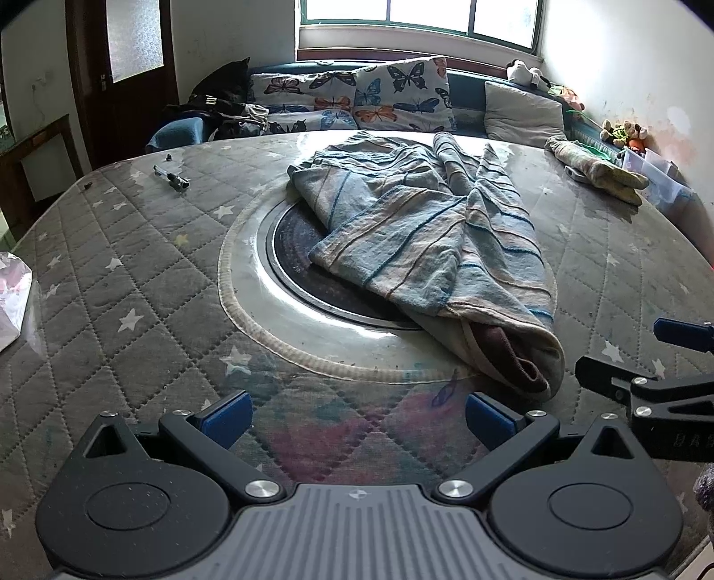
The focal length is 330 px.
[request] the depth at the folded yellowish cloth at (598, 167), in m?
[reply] 0.417 m
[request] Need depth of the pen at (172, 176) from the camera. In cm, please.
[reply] 37.6 cm
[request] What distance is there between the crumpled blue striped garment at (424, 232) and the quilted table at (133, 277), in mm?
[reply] 259 mm
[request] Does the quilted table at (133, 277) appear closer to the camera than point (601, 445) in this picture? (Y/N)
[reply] N
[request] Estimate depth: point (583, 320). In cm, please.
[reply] 22.8 cm
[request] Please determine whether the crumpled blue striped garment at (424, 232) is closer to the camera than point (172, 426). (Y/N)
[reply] N
